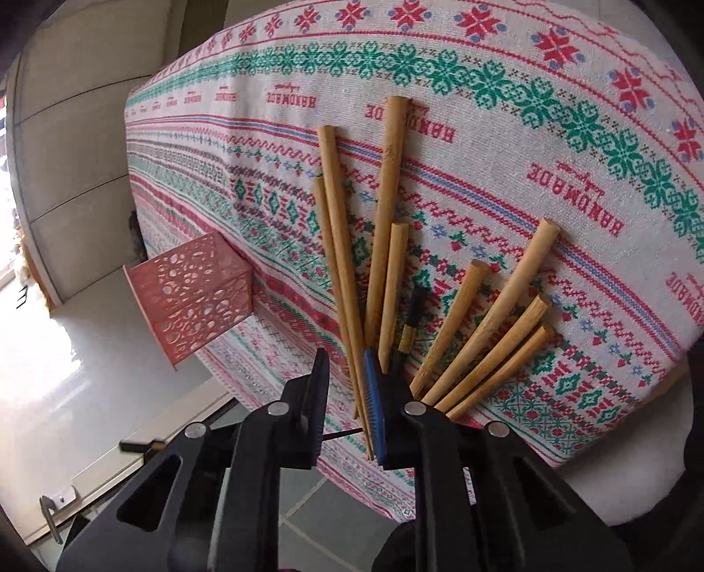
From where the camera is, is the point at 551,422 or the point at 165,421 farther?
the point at 165,421

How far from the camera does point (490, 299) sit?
10.7 centimetres

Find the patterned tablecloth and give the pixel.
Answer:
(572,132)

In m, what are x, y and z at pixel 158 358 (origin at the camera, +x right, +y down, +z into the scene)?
(-0.563, 0.201, 0.647)

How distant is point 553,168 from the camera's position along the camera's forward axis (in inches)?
2.64

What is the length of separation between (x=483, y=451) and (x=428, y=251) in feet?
0.280

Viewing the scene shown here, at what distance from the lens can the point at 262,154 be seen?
15.4 cm

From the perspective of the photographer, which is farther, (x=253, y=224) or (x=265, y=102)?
(x=253, y=224)

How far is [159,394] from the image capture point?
1.847 ft

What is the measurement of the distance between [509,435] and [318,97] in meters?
0.163

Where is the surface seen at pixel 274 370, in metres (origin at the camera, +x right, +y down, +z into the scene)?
(-0.088, 0.096, 0.309)

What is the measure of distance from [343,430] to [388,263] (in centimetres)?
21.8

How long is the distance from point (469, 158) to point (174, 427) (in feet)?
2.065

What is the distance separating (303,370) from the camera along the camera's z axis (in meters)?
0.255

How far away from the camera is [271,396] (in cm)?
37.1

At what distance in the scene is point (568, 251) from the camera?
0.249ft

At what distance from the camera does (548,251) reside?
8.1 centimetres

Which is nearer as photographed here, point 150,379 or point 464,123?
point 464,123
